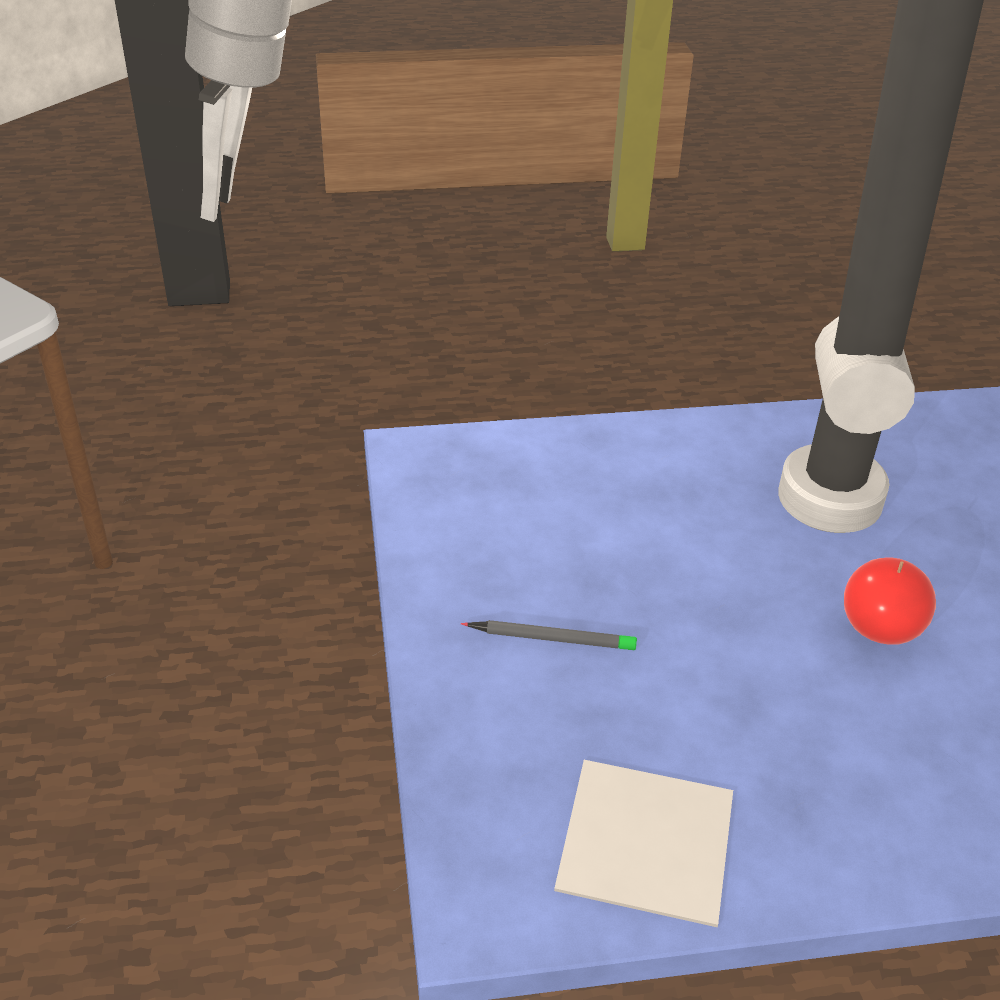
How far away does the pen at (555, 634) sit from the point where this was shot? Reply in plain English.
The pen at (555, 634) sits about 993 mm away.
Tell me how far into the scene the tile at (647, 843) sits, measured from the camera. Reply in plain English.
Close to 855 mm.
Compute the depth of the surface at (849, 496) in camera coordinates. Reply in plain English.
Its depth is about 1092 mm.
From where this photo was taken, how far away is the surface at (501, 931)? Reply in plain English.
Around 805 mm.
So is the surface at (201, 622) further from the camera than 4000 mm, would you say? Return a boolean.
False
